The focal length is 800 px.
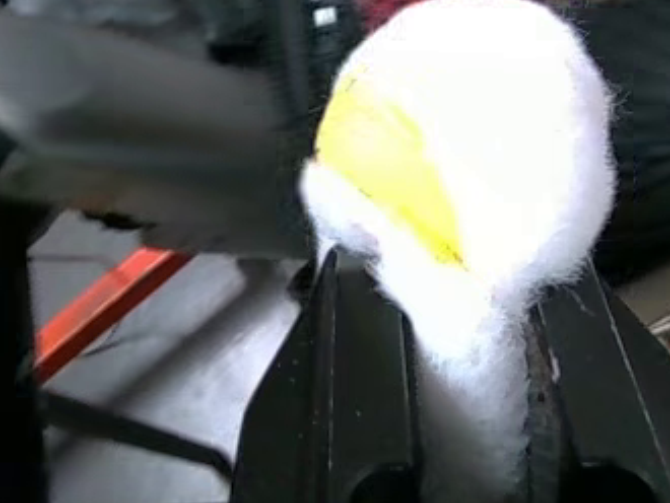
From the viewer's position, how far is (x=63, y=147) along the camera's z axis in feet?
1.179

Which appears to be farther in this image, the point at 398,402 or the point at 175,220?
the point at 175,220

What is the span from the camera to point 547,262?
0.072 meters

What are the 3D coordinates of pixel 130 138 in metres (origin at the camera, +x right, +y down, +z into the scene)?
(-0.098, -0.055, 0.387)

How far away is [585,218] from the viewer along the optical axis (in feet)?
0.246

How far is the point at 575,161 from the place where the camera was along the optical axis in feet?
0.247

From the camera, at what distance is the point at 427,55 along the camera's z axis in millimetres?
79

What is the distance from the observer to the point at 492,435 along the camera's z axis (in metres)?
0.071

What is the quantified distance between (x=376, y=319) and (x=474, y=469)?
0.016 meters

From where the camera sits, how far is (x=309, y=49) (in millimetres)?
144

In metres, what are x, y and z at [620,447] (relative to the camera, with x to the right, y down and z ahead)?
(0.022, 0.015, 0.062)

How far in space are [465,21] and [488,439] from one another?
4.2 centimetres

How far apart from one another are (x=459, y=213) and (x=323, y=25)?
0.081 meters

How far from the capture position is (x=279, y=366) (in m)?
0.071

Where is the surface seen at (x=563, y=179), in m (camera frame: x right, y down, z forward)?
(0.021, -0.007, 0.074)

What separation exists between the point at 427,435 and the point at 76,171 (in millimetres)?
332

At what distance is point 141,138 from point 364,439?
0.350 metres

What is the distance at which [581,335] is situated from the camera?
6.9 centimetres

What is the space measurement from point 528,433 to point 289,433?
0.070 feet
